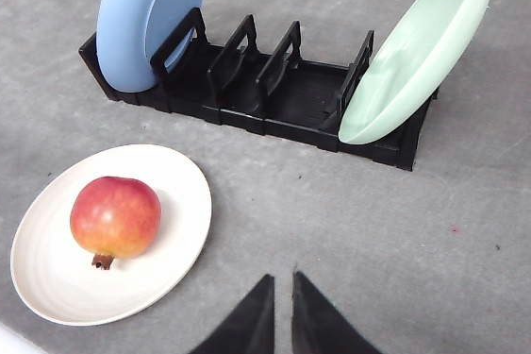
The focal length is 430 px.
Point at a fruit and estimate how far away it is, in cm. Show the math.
Position in the image: (116, 212)
Endpoints: (97, 178), (134, 256)
Span in pixels = sqrt((134 - 97)**2 + (256 - 178)**2) = 86 px
Actual span ~ 7.8 cm
Depth = focal length * actual span / span in pixels = 430 * 7.8 / 86 = 39.0 cm
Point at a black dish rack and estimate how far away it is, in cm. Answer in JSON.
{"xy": [281, 94], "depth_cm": 51.4}
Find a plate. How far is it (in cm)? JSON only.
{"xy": [58, 281], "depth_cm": 40.8}
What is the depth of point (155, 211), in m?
0.405
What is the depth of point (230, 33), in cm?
60.7
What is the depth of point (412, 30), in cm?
44.9
